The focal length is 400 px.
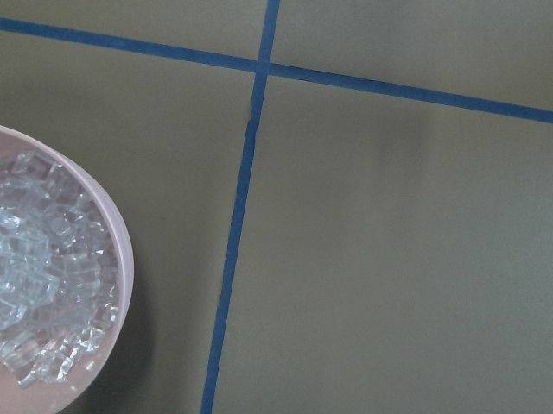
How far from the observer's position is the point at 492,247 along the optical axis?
347mm

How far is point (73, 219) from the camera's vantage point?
0.927ft

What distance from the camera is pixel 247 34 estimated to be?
33.3cm

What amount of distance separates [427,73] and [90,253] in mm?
302

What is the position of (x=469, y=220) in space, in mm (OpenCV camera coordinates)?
(166, 13, 345)

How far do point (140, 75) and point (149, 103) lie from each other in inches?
0.97

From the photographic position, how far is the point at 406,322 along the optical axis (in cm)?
35.0

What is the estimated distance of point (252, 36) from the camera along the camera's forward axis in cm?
33.4

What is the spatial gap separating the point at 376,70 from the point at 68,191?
25.8 cm

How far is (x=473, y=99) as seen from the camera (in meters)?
0.34

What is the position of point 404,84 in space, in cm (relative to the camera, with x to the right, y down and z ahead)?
(10.7, -10.2, 33.7)

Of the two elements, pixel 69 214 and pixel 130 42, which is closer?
pixel 69 214

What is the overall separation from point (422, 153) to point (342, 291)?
0.14 meters

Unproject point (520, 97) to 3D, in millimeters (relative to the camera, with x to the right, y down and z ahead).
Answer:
(207, -92, 339)

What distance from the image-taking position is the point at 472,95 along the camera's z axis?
33.8 centimetres

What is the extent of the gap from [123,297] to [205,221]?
0.11m

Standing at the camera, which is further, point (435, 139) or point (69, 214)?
point (435, 139)

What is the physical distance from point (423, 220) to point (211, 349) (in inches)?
8.52

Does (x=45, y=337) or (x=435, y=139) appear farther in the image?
(x=435, y=139)

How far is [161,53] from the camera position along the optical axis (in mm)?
334

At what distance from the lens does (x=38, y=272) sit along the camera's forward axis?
0.28 m
